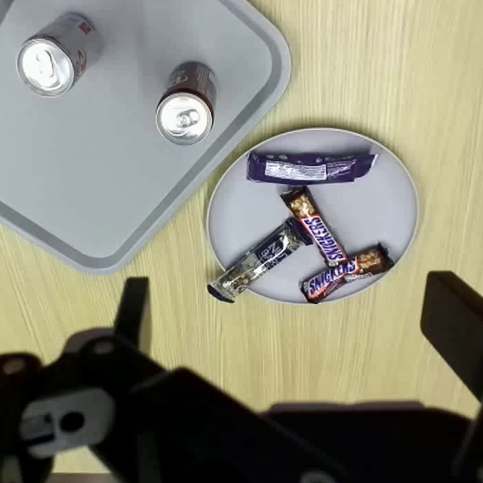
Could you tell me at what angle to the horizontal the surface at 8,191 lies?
2°.
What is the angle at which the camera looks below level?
56°.
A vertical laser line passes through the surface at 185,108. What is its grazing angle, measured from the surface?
90°.
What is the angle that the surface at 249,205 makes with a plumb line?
89°.
